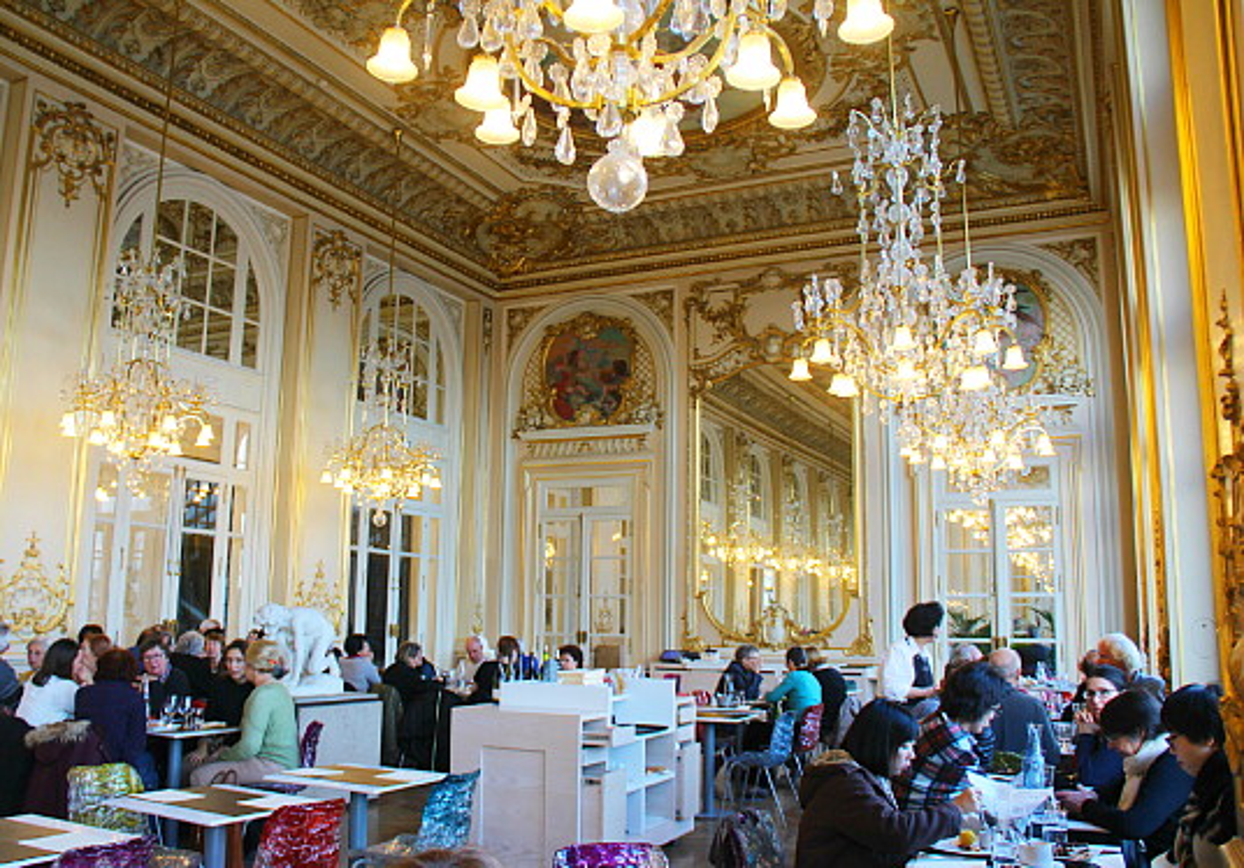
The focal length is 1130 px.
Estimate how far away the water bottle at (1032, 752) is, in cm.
436.3
